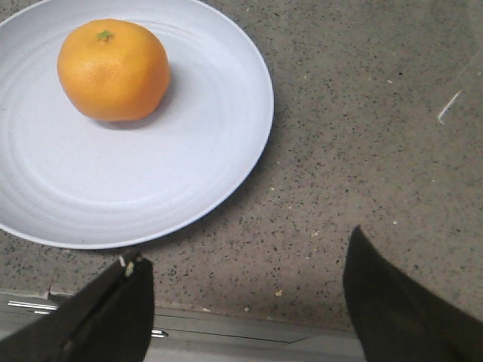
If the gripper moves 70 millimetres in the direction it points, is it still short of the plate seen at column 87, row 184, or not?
yes

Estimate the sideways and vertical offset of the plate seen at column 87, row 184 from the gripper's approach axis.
11.0 centimetres to the left, then 2.9 centimetres down

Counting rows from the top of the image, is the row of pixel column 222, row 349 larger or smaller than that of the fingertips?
larger

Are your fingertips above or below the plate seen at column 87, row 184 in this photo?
below

